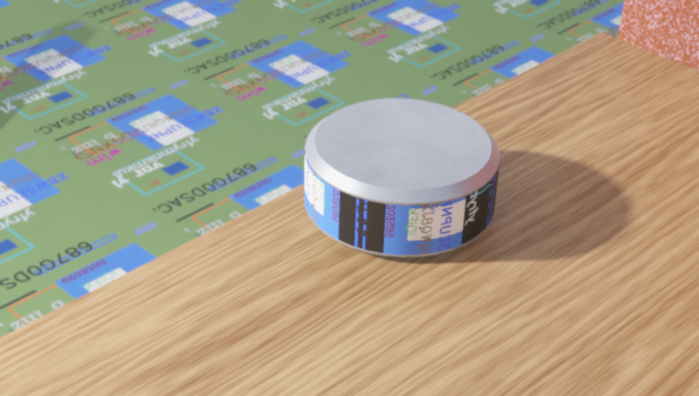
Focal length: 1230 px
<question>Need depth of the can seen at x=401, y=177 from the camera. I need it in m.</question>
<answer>0.511 meters</answer>
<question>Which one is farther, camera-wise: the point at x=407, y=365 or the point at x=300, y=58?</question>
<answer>the point at x=300, y=58</answer>
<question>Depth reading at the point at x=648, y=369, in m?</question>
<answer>0.469 meters</answer>
